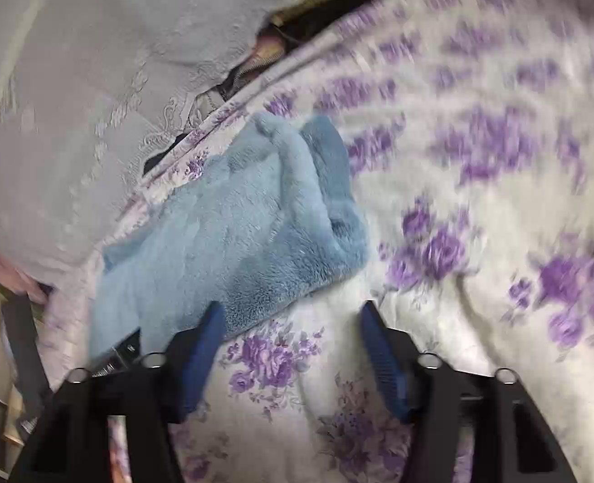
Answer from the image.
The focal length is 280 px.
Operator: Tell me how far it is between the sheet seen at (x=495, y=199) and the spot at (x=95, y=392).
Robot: I get 17.4 centimeters.
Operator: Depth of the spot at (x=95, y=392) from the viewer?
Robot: The spot at (x=95, y=392) sits about 6.0 centimeters away.
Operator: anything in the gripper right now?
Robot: no, nothing between the fingers
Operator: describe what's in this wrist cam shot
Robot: A folded fuzzy blue cloth lies on a white fabric with purple flowers, with the open gripper fingers in the foreground and a pale embroidered fabric at upper left.
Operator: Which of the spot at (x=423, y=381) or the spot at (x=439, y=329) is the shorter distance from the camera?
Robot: That's the spot at (x=423, y=381).
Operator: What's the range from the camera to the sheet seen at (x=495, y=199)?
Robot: About 10.4 centimeters from the camera.
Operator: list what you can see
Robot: fuzzy blue cloth, purple floral fabric, pale embroidered fabric, black and blue gripper fingers
